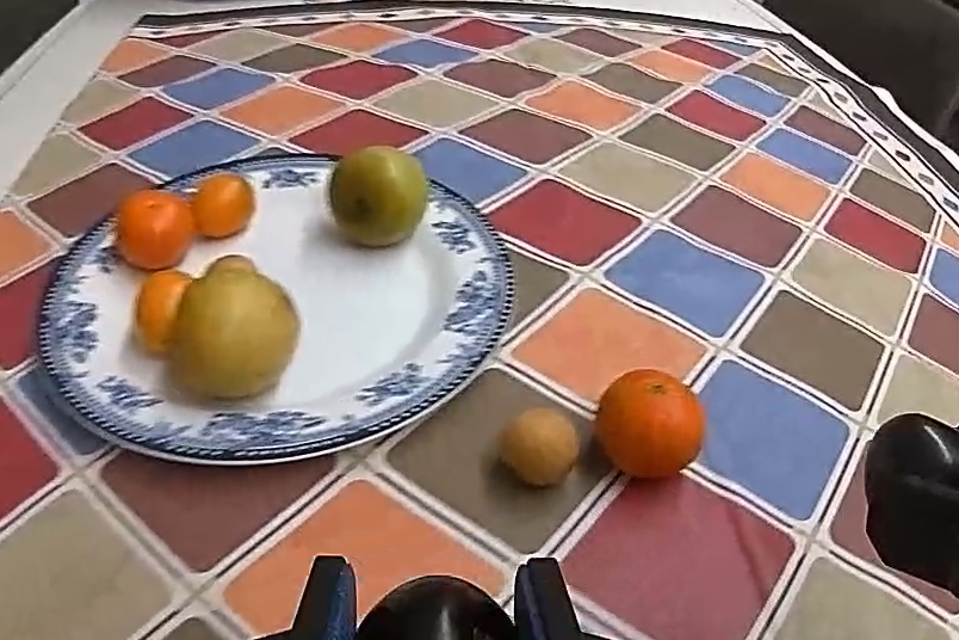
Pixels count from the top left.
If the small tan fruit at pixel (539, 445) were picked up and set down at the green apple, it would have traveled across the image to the left.
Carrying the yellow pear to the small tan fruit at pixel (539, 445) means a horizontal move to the right in the frame.
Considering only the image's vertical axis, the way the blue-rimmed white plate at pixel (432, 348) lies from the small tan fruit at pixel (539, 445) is up.
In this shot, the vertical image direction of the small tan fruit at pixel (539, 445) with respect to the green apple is down.
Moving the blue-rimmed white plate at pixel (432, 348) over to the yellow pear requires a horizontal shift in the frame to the left.
